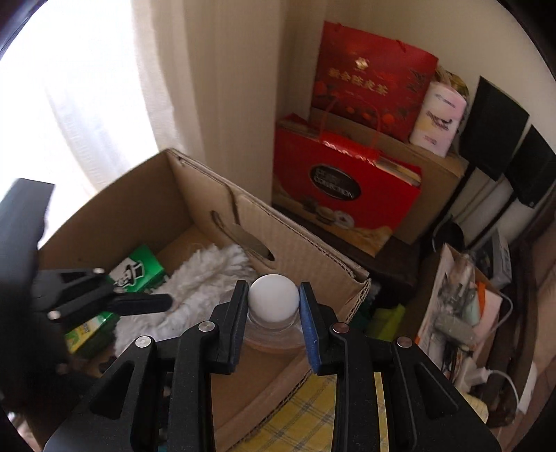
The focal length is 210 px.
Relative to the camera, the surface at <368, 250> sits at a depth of 0.50 meters.
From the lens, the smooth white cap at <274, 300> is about 0.11 meters away.
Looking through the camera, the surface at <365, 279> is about 0.12 meters away.
